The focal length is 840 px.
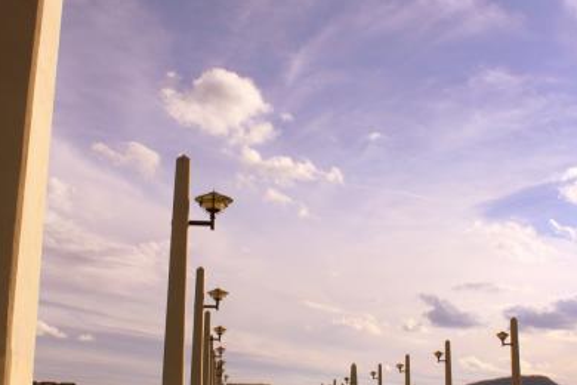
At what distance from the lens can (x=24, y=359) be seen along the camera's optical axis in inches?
202

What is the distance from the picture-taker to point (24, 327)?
203 inches

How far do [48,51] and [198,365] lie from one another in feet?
128

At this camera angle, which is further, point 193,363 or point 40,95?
point 193,363

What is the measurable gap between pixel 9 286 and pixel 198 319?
37.5 m

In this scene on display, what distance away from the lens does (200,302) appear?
40856mm

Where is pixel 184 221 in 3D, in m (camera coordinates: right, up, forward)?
(-2.71, -0.75, 22.00)

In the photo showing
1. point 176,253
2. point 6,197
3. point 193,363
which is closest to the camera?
point 6,197

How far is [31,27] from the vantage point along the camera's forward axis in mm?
5366

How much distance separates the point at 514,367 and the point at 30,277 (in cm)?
4788

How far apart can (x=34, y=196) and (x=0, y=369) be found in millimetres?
1100

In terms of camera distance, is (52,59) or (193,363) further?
(193,363)

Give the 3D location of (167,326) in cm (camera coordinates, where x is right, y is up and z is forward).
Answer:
(-314, -350, 2208)

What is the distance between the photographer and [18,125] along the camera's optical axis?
5.12m

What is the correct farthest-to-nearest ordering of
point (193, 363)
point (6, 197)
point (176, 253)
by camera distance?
point (193, 363) > point (176, 253) > point (6, 197)

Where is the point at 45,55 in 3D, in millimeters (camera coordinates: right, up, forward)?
(-1564, 880, 5474)

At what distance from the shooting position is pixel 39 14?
214 inches

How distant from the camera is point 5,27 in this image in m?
5.36

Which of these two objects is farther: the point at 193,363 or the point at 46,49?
the point at 193,363

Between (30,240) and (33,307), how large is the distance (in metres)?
0.46

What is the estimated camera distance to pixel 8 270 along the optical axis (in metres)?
4.96

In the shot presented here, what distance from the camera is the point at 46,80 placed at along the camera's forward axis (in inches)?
218

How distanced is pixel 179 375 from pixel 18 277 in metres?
17.4
